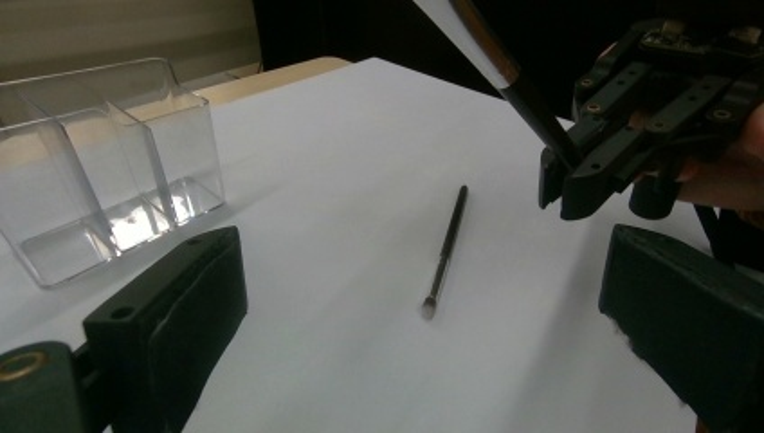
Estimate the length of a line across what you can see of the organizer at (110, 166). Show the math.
Actual span ≈ 12.1 cm
Edges: (88, 69), (119, 255)
Span in pixels = √((119 - 88)² + (255 - 69)²) = 189 px
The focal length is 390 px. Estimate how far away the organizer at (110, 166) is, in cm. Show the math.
Depth = focal length · actual span / span in pixels = 390 · 12.1 / 189 = 25.0 cm
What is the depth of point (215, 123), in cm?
41.6
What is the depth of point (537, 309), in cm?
25.9
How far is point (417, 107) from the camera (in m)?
0.500
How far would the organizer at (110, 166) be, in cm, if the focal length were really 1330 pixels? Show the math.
Depth = focal length · actual span / span in pixels = 1330 · 12.1 / 189 = 85.1 cm
